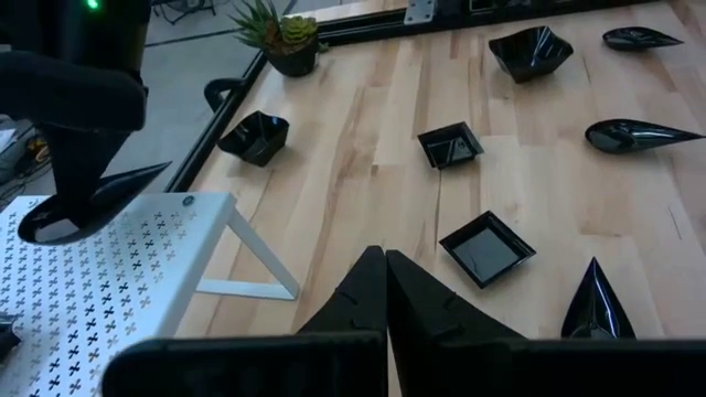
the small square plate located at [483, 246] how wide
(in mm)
I'd put it at 60 millimeters.

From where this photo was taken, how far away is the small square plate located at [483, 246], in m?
0.342 meters from the camera.

